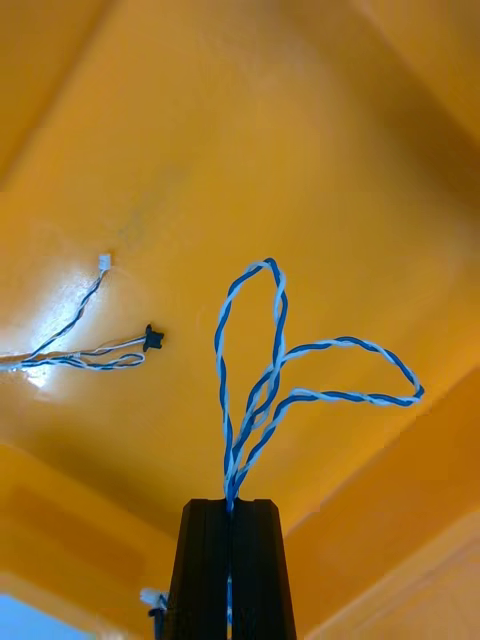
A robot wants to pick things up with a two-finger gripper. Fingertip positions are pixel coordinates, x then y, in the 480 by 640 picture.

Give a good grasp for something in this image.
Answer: [[106, 315], [142, 394]]

